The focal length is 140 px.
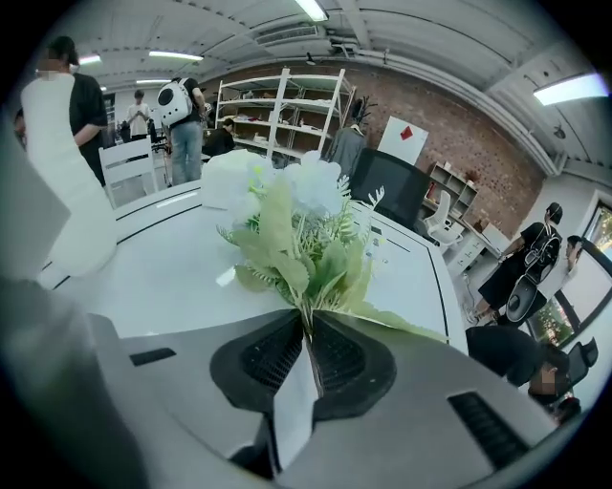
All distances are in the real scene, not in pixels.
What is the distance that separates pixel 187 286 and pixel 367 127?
9.536 feet

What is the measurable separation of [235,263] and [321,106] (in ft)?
8.179

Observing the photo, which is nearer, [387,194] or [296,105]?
[387,194]

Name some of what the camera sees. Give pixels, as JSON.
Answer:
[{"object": "flowers", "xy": [300, 229]}]

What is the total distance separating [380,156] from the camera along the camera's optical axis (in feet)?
2.596

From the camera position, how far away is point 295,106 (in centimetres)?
202.6

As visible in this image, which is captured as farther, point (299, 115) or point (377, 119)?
point (299, 115)

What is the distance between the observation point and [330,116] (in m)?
1.641

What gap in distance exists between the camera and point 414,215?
0.774m

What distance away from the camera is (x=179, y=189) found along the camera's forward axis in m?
0.231

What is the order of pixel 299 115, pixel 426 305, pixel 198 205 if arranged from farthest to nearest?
pixel 299 115 → pixel 198 205 → pixel 426 305

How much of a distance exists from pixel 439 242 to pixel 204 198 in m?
2.177

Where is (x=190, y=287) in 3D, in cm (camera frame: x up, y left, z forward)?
(-4.6, 11.1, 11.1)

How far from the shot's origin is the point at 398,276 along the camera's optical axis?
19.1cm

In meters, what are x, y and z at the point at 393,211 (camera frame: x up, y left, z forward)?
(0.173, -0.530, 0.814)

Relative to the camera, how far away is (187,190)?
23.5 centimetres

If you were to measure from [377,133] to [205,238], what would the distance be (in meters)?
2.826

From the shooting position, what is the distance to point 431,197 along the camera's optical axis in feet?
6.165
